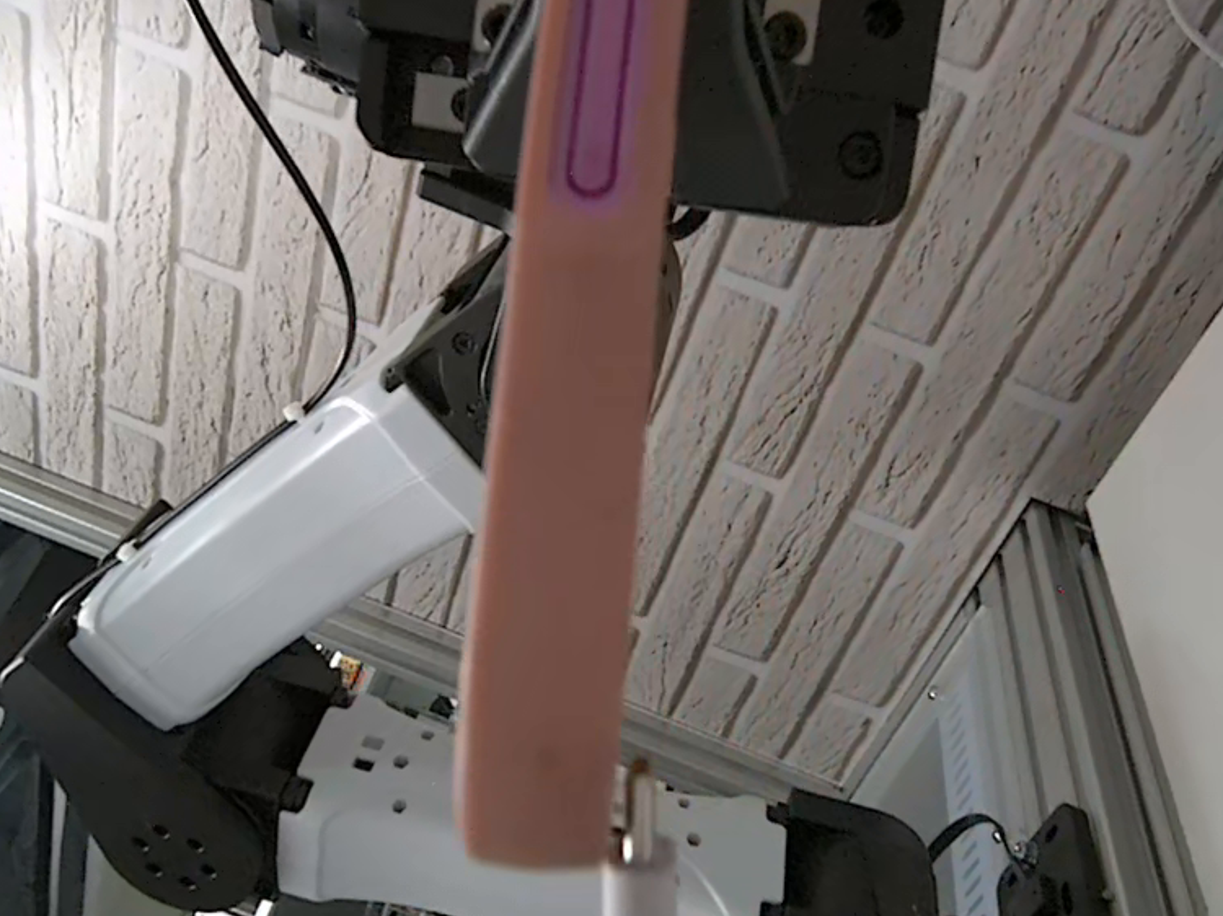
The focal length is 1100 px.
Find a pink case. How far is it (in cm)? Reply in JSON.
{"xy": [574, 354], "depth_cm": 8.1}
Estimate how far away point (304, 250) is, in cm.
68.3
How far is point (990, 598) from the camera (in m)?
0.706
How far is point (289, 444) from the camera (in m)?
0.347
